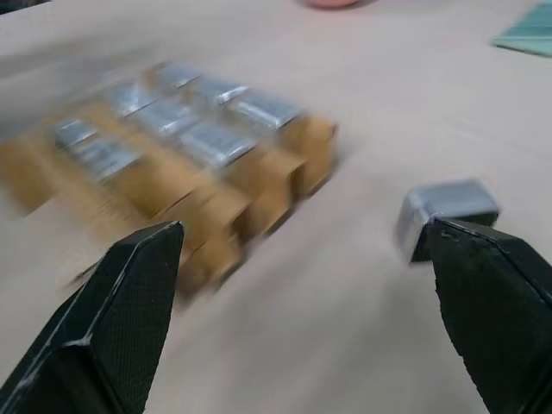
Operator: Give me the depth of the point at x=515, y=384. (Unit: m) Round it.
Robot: It's 0.06 meters away.
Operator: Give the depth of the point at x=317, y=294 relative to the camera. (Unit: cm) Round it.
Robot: 17 centimeters, roughly.
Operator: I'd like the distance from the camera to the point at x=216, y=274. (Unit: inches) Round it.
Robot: About 7 inches from the camera.
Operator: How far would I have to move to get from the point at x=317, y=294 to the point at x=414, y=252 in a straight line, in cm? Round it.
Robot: Roughly 5 centimeters in a straight line.
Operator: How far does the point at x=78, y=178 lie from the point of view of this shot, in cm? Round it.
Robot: It's roughly 21 centimeters from the lens.
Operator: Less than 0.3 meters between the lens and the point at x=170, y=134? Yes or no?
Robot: Yes.
